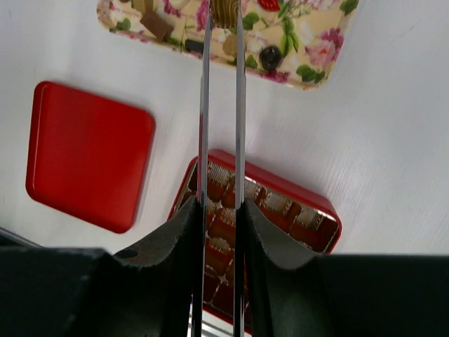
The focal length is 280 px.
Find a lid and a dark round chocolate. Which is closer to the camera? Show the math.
Lid: pixel (88, 155), depth ≈ 39.6 cm
Dark round chocolate: pixel (270, 57), depth ≈ 30.8 cm
Compare the depths: 30.8 < 39.6
Answer: dark round chocolate
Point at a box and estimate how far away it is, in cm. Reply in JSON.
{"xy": [280, 184], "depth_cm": 31.0}
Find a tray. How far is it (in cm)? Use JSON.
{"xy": [316, 42], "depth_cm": 30.7}
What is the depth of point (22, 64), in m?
0.391
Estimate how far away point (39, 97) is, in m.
0.392
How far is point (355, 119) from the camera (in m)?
0.316
